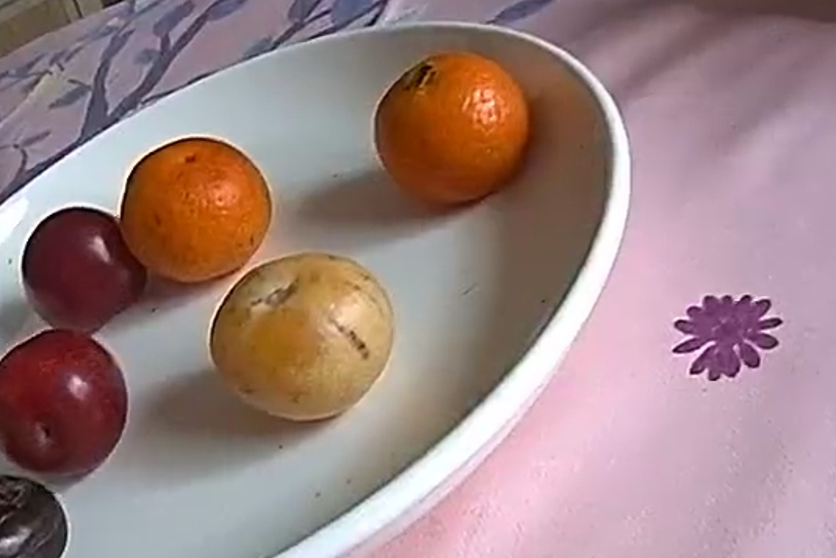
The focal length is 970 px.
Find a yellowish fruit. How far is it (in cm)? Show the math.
Position in the image: (302, 334)
Edges: (221, 307), (386, 362)
Size in the image = √((386 − 221)² + (362 − 307)²) = 174 px
True size ≈ 4.1 cm
Depth = focal length × true size / size in the image = 970 × 4.1 / 174 = 22.9 cm
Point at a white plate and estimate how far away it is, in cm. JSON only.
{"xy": [216, 511], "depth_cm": 23.0}
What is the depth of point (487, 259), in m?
0.251
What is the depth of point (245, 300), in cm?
22.4
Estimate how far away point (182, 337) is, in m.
0.290
